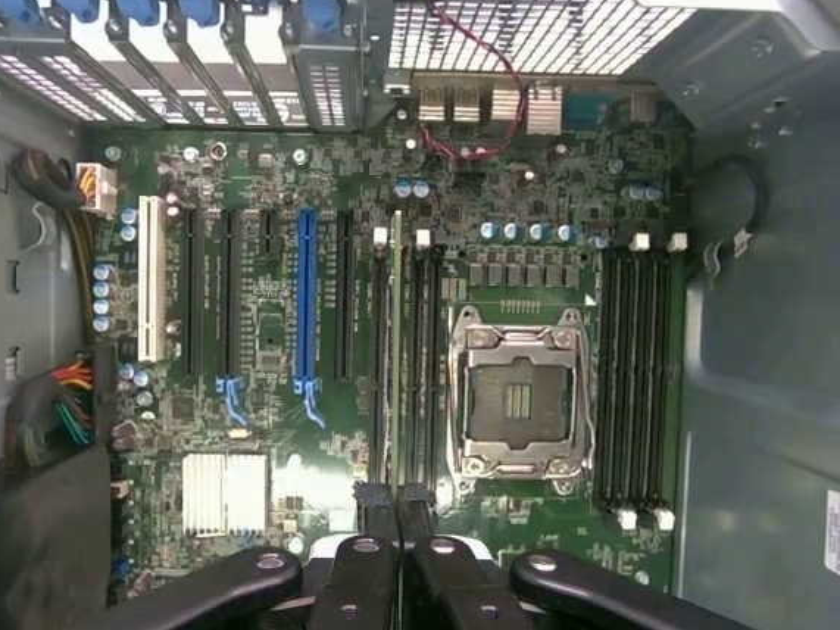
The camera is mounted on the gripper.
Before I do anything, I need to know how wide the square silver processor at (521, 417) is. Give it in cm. 7.6 cm.
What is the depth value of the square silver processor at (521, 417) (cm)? 31.5 cm.
